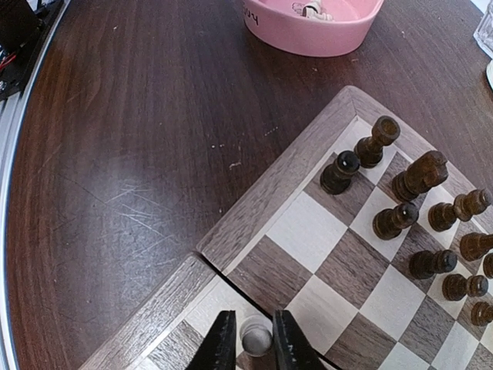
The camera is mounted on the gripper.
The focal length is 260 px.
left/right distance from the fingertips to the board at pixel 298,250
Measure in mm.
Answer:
It comes to 21 mm right.
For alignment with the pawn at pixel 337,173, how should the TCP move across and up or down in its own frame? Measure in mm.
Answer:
The gripper should go 39 mm right and 44 mm up.
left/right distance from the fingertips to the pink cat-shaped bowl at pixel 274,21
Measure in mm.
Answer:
It comes to 17 mm right.
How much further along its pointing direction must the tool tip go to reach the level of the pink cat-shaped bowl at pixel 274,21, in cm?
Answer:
Approximately 14.9 cm.
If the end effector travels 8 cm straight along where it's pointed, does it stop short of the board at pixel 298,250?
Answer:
No.
